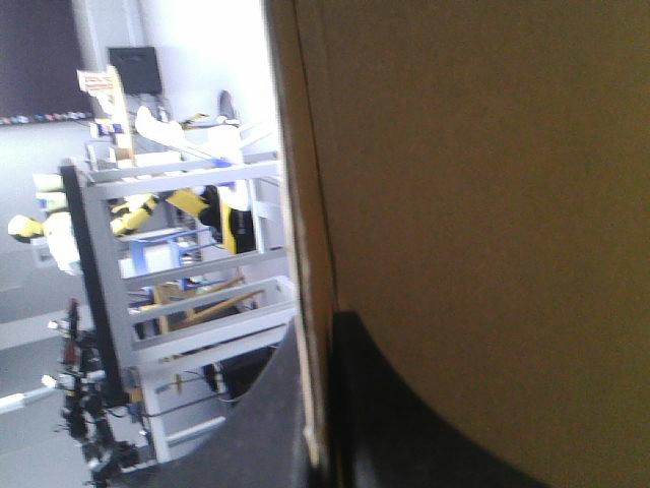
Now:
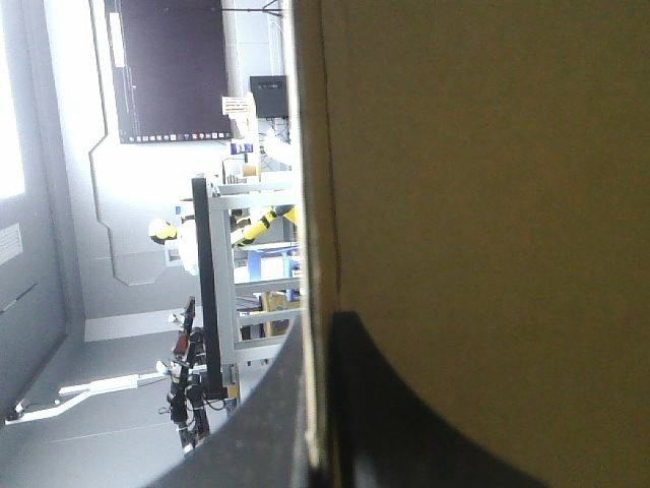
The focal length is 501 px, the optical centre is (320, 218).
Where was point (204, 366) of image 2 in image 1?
[99, 373]
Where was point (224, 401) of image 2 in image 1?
[128, 407]
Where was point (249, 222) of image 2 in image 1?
[127, 210]
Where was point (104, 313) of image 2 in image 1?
out of view
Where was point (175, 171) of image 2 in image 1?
[30, 158]
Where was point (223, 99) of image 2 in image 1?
[80, 73]
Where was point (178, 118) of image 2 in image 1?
[26, 97]
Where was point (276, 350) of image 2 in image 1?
[179, 347]
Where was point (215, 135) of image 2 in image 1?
[74, 115]
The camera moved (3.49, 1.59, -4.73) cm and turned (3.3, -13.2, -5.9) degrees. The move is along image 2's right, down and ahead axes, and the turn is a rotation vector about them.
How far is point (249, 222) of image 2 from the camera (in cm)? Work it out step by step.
In image 1: (127, 210)
Lens distortion: small
With the camera's turn undone = (127, 210) rotated by (-3.3, 13.2, 5.9) degrees = (251, 226)
Shift in y = 226 - 222 = 4 px, too small to triangulate
Depth ≈ 373.2 cm
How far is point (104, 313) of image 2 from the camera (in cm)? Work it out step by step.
In image 1: out of view, so can't triangulate
Depth ≈ 449.8 cm
